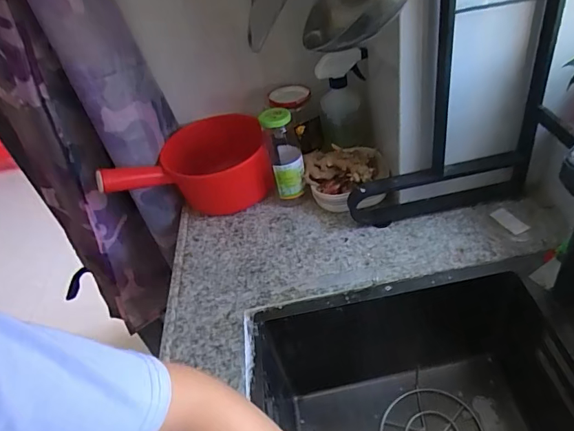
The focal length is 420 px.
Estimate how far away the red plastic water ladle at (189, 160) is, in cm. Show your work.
Opposite edges: (98, 190), (266, 148)
Real size ≈ 30.4 cm
Apparent size = √((266 - 98)² + (190 - 148)²) = 173 px
Depth = focal length · real size / apparent size = 420 · 30.4 / 173 = 73.8 cm
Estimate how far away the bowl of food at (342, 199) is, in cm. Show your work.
Opposite edges: (307, 178), (380, 178)
Real size ≈ 12.7 cm
Apparent size = 380 - 307 = 73 px
Depth = focal length · real size / apparent size = 420 · 12.7 / 73 = 73.1 cm
